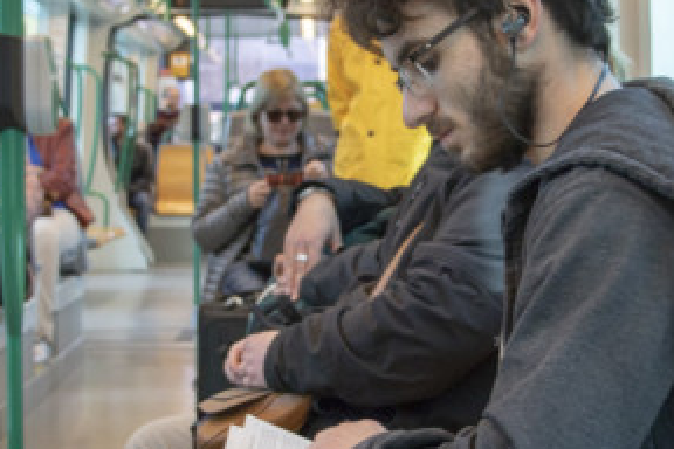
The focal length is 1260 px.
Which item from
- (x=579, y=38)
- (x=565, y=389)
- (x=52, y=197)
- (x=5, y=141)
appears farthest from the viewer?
(x=52, y=197)

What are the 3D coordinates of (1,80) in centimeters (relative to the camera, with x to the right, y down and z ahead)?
(-77, -33, 284)

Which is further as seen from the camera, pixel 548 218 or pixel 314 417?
pixel 314 417

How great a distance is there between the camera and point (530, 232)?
119 cm

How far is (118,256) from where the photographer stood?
12.7m

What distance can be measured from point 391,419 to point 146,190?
12.6 m

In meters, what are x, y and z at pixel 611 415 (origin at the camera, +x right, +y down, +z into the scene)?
(0.23, 0.16, 1.07)

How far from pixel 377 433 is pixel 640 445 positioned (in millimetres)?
298

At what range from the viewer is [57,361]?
19.3 feet

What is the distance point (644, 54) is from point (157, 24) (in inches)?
586

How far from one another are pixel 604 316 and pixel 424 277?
2.65 feet

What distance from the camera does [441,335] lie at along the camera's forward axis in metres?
1.80

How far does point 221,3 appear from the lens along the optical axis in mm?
14569

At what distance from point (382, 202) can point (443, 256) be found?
149 centimetres

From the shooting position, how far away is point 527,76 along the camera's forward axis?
135 centimetres

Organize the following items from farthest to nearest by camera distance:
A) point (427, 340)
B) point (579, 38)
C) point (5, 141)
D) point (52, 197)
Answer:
1. point (52, 197)
2. point (5, 141)
3. point (427, 340)
4. point (579, 38)

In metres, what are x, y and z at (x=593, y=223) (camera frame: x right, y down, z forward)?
(0.22, 0.00, 1.10)

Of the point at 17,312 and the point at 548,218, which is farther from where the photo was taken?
the point at 17,312

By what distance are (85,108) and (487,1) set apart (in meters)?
12.5

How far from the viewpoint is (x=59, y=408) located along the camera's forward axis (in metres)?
5.27

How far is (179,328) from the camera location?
7.98m

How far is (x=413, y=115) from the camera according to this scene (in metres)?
1.46

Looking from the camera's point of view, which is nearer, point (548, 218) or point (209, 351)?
point (548, 218)
